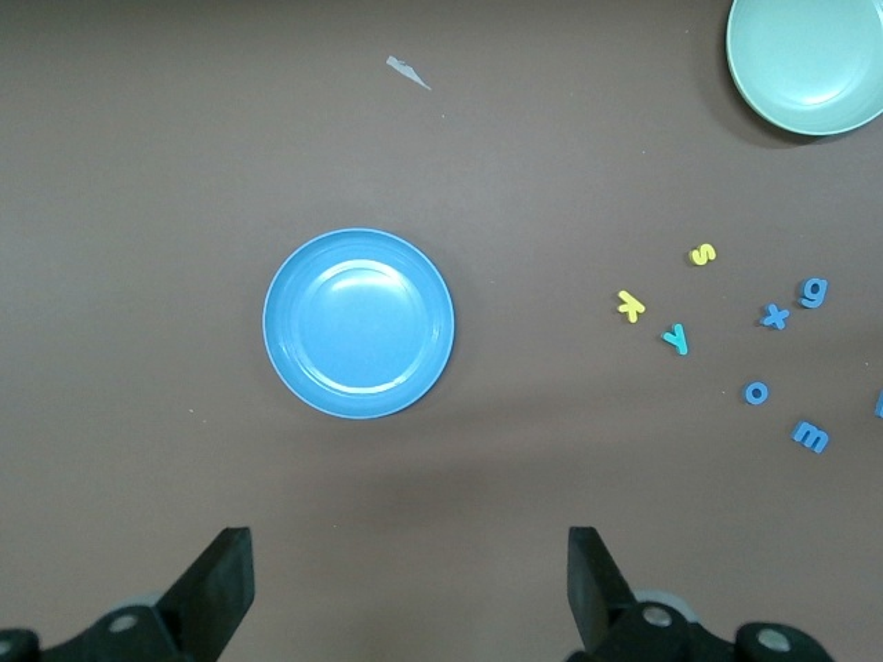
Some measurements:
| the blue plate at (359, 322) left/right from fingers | 82 mm to the left |
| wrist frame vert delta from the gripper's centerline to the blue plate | 42 mm up |
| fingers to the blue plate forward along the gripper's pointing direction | 409 mm |
